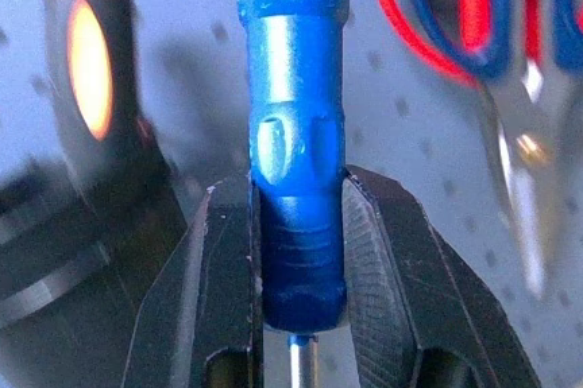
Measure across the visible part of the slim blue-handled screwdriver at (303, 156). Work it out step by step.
Physical size ≈ 1.6 cm
Edges: (251, 156), (343, 156)
Size in pixels = 343 - 251 = 92 px
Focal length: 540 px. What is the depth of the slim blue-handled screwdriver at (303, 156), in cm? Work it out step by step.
Distance = focal length * physical size / size in pixels = 540 * 1.6 / 92 = 9.4 cm
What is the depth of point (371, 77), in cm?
21.6
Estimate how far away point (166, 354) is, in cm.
6.1
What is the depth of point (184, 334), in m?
0.06
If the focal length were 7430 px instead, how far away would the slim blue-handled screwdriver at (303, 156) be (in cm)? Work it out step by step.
Distance = focal length * physical size / size in pixels = 7430 * 1.6 / 92 = 129.2 cm
